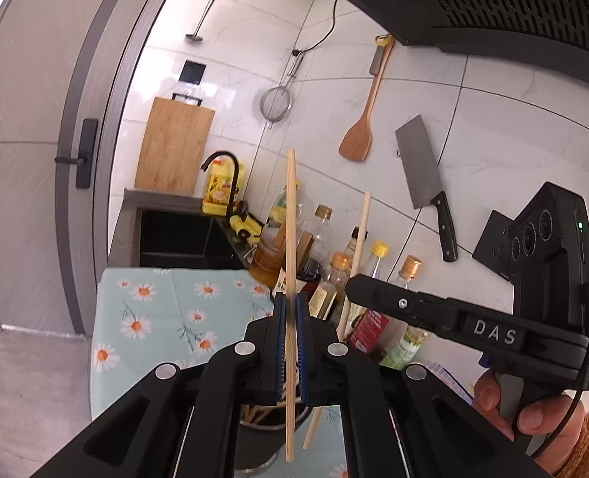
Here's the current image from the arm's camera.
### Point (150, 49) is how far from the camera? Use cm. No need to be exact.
63 centimeters.

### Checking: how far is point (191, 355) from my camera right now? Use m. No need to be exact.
0.38 meters.

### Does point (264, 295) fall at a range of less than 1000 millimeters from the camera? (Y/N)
Y.

